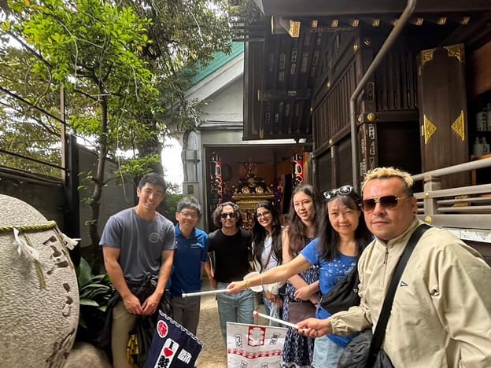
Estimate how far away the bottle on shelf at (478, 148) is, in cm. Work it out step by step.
Opposite edges: (477, 136), (478, 157)
True size ~ 31.6 cm
Size in the image = sqrt((478 - 477)**2 + (157 - 136)**2) = 21 px
Focal length ~ 300 px
Depth = focal length * true size / size in the image = 300 * 31.6 / 21 = 451.4 cm
